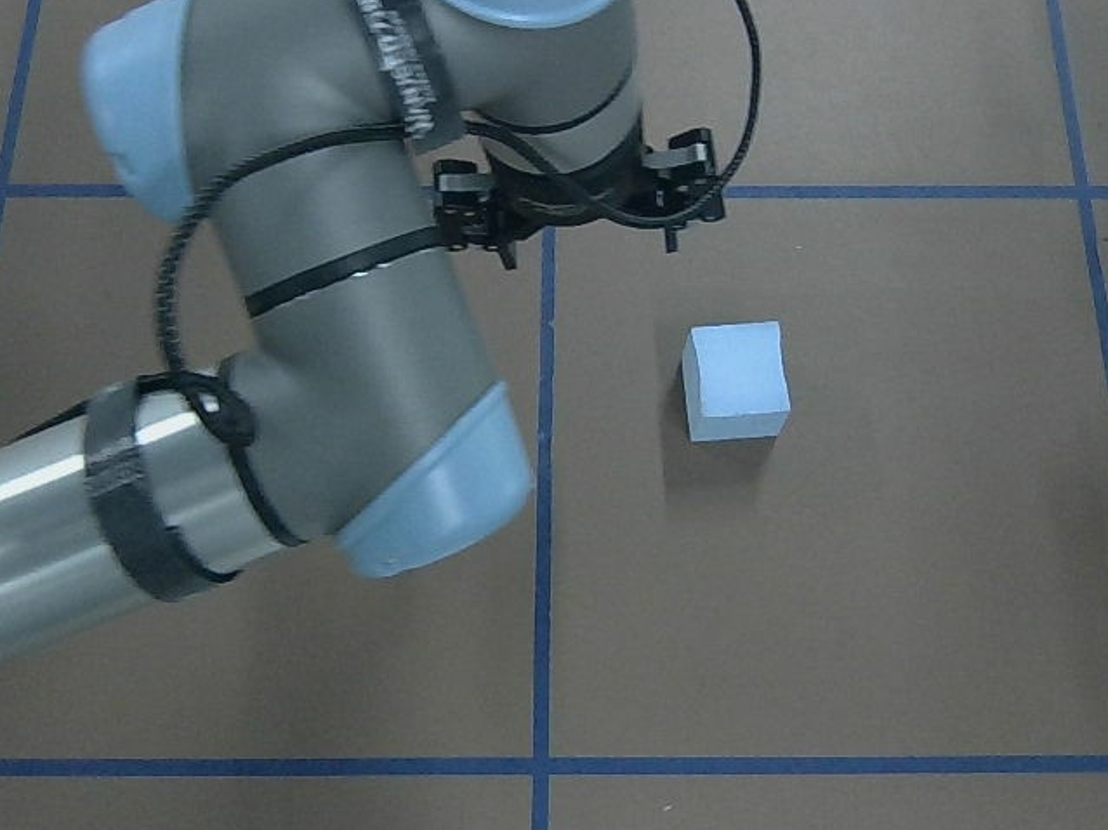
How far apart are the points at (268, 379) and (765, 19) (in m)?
0.645
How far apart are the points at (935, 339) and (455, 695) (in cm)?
41.0
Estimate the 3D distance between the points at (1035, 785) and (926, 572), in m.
0.143
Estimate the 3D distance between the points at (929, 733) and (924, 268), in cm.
32.4
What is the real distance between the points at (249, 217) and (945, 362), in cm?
57.9
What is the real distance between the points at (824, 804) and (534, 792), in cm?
18.0
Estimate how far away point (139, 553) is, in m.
0.419
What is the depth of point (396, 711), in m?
0.765
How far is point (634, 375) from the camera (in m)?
0.853
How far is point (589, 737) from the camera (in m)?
0.763
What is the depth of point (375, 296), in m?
0.413
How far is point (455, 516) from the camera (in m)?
0.419
